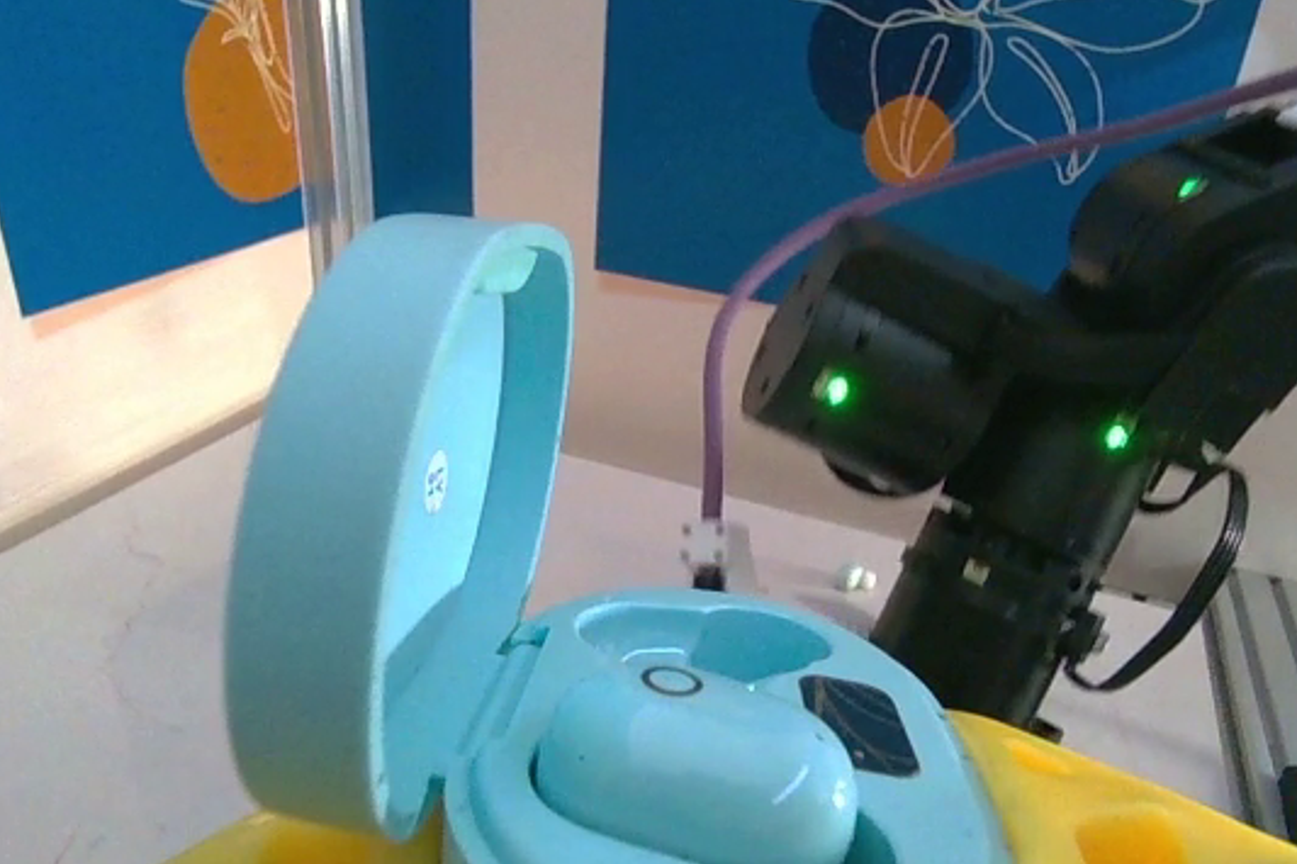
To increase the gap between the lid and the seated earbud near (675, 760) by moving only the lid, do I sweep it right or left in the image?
left

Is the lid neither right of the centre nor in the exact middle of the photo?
yes

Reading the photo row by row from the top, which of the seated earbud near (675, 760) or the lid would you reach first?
the lid

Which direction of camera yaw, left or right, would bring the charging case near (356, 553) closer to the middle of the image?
left

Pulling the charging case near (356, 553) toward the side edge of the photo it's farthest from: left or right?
right

